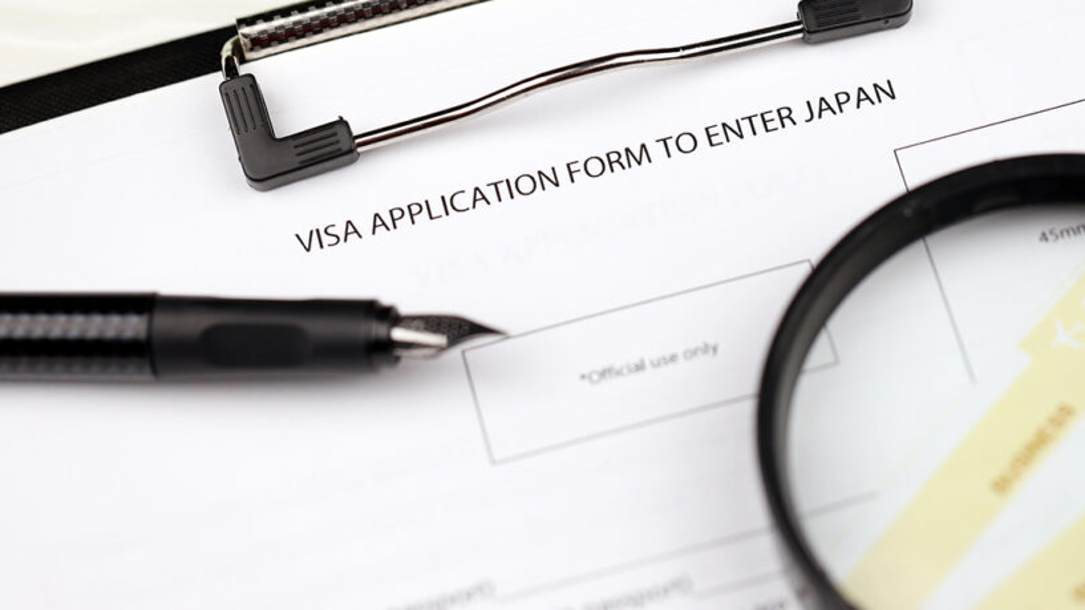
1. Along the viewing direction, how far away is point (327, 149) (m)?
0.291 metres
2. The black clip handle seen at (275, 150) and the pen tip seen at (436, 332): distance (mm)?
41 millimetres
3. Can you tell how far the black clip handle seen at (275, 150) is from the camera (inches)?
11.5 inches
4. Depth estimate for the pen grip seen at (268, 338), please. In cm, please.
27.5 centimetres
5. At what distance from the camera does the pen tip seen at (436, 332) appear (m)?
0.272 metres
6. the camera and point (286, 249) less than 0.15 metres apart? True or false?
false
